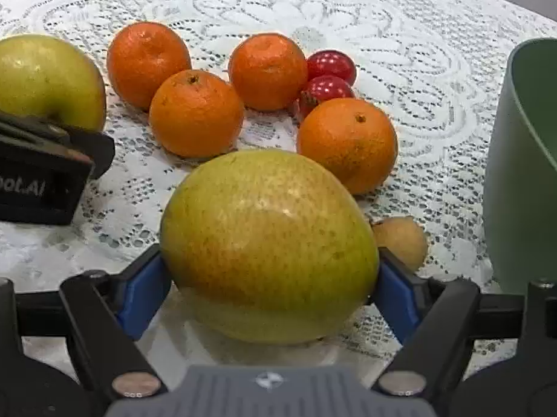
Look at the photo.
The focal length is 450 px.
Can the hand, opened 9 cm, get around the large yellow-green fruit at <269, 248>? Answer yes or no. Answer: Yes
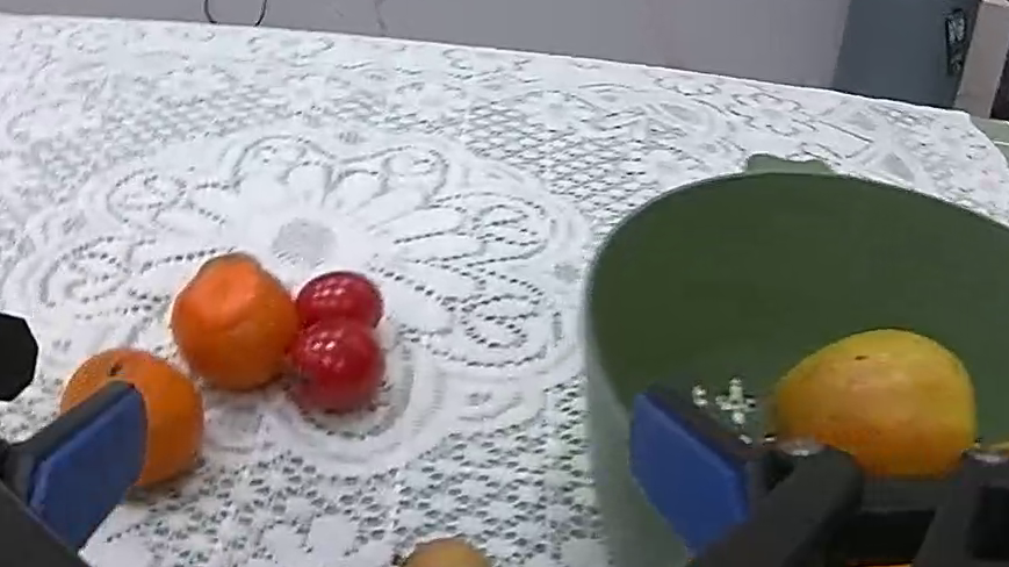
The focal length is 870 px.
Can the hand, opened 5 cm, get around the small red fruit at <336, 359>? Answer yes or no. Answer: Yes
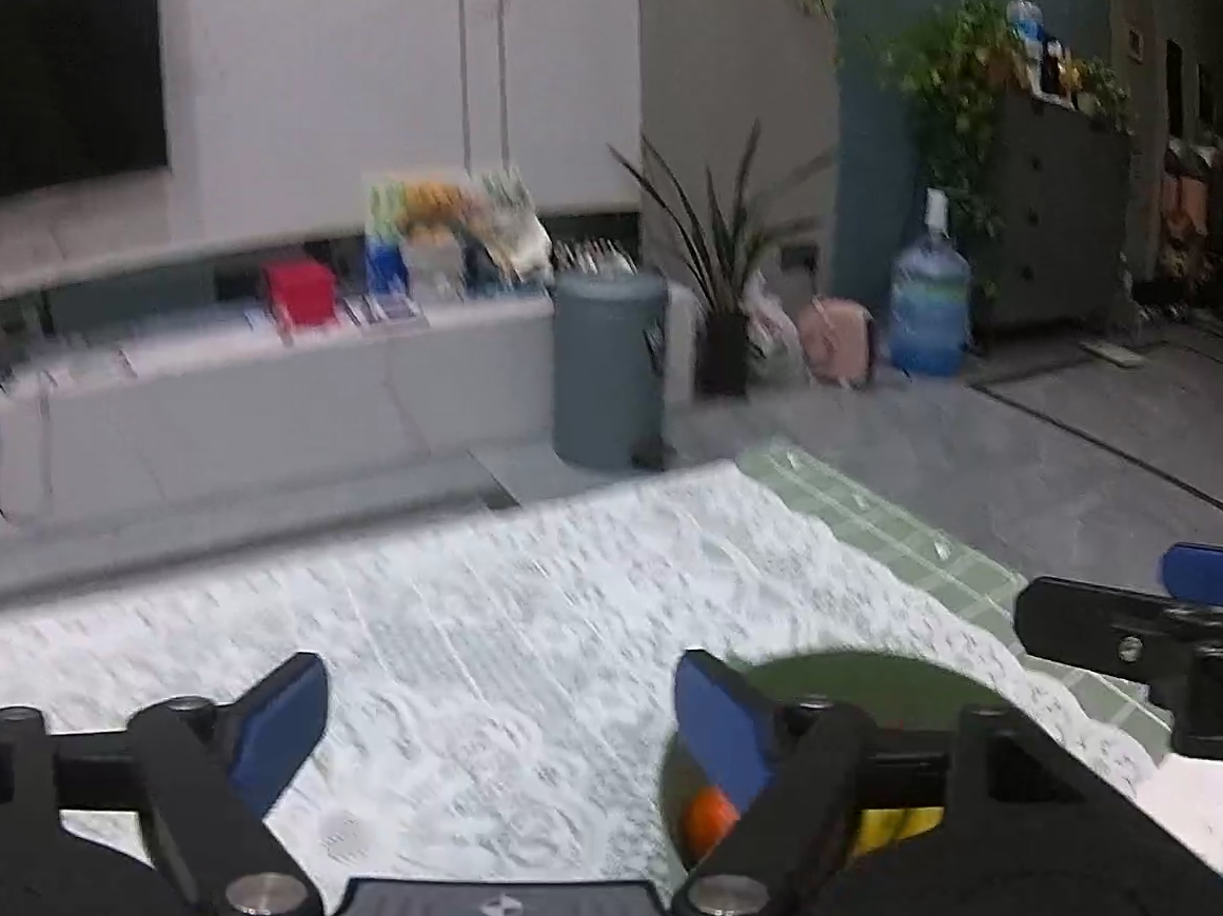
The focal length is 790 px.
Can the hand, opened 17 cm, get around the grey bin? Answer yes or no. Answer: No
